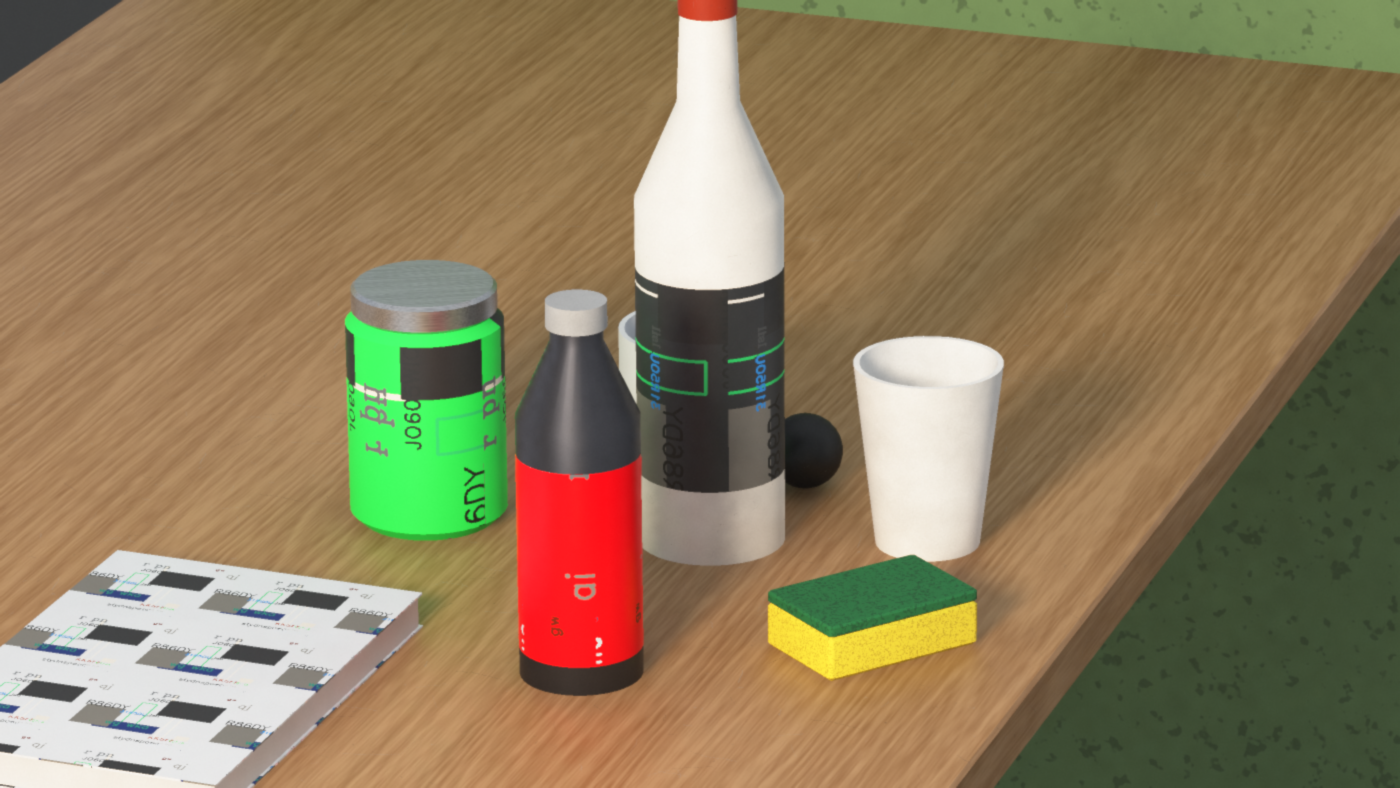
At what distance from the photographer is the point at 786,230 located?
12.381 ft

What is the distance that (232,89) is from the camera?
13.220ft

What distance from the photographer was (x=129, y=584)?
322.7cm

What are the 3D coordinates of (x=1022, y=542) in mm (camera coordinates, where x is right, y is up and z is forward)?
(166, -77, 3319)

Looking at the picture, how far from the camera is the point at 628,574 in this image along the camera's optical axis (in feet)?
10.264

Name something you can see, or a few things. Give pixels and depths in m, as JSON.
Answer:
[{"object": "sponge", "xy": [872, 617], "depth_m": 3.153}, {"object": "bottle", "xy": [579, 510], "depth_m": 3.104}]

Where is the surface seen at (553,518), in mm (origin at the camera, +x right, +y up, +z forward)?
(-71, -60, 3108)

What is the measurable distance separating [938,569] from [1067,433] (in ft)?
0.901

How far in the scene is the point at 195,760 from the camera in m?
3.025

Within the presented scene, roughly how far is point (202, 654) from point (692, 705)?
0.241 metres

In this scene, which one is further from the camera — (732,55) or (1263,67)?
(1263,67)

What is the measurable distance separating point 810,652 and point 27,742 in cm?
39.1

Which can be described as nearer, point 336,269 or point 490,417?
point 490,417

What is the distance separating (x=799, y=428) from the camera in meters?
3.372

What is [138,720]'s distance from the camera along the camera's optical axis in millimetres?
3069

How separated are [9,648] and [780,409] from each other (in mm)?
420

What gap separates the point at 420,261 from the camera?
334.6 cm

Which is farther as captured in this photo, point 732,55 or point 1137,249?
point 1137,249
